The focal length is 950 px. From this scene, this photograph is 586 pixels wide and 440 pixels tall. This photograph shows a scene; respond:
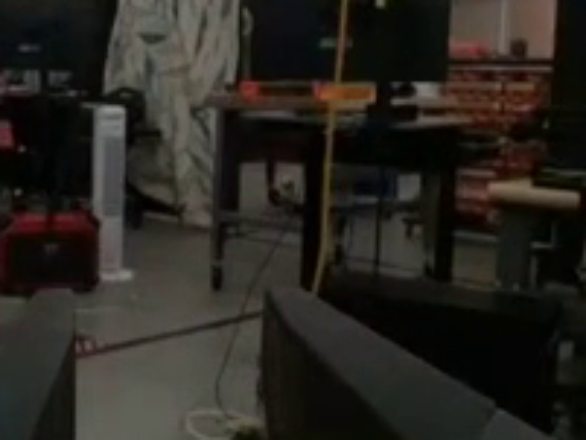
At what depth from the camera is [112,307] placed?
4.352m

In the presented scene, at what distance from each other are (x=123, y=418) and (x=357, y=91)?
1280 millimetres

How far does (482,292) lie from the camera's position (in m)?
2.595

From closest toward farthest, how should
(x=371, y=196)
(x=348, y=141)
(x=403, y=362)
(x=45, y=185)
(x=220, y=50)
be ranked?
(x=403, y=362) → (x=348, y=141) → (x=371, y=196) → (x=45, y=185) → (x=220, y=50)

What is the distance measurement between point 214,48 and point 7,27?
121.3 cm

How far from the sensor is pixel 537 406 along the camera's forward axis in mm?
2444

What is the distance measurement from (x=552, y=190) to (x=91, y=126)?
270.6 cm

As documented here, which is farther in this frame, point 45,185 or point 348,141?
point 45,185

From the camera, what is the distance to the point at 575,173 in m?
2.630

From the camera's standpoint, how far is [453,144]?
3157mm

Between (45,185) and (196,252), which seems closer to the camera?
(45,185)

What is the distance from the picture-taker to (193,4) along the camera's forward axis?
17.804 ft

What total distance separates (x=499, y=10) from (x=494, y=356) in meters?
3.543

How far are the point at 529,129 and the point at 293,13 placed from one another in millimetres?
845

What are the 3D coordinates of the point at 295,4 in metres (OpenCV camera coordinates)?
(0.001, -0.713, 3.173)

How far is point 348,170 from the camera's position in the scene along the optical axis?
3.152 m

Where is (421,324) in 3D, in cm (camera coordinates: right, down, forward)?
(30.2, 25.8, 250.8)

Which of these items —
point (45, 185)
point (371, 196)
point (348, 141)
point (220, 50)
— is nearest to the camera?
point (348, 141)

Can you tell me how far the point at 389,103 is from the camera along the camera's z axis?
119.98 inches

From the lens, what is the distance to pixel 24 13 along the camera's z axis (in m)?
4.803

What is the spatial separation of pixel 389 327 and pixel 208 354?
4.710 feet

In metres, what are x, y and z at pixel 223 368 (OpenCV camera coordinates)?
(-0.275, 0.557, 3.629)
